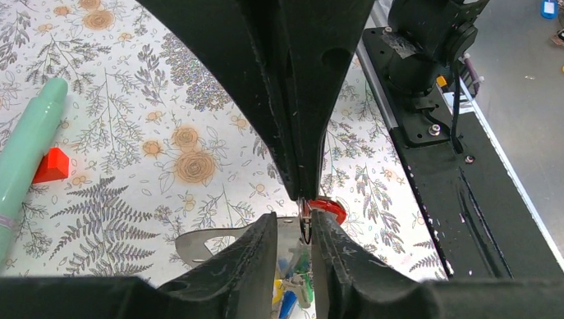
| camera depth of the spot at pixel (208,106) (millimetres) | 441 |
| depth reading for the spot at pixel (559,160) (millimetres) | 420 |
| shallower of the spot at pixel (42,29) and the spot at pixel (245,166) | spot at pixel (245,166) |
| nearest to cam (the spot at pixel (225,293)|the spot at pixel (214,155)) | spot at pixel (225,293) |
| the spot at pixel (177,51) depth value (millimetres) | 485 |
